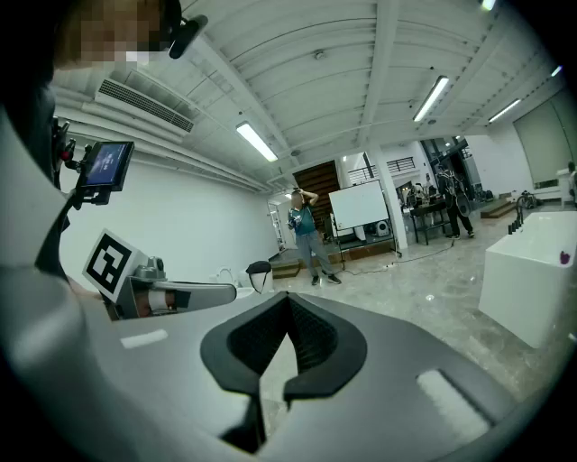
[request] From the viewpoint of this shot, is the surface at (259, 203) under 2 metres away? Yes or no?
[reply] No
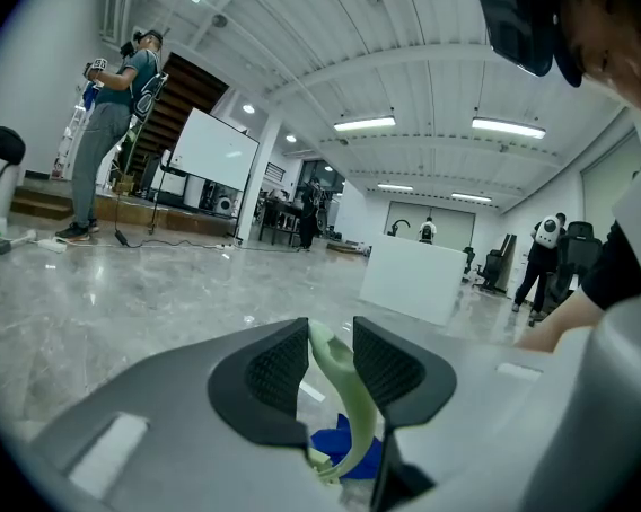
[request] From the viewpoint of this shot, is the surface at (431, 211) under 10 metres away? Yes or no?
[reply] Yes
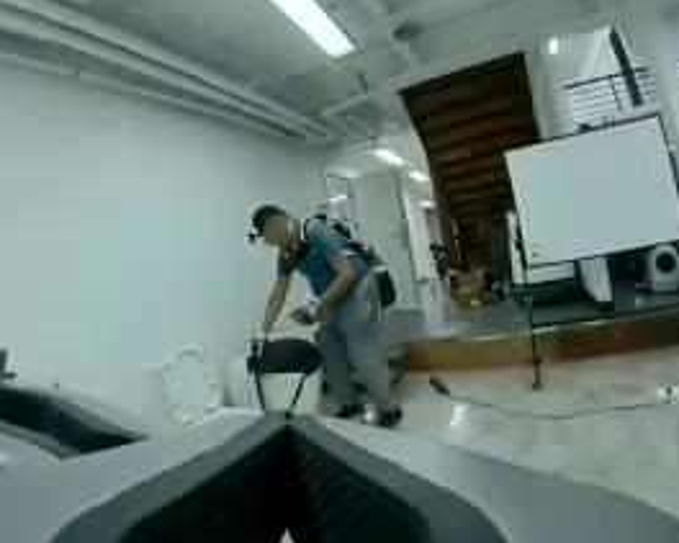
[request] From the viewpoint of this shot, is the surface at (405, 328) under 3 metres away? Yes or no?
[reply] No
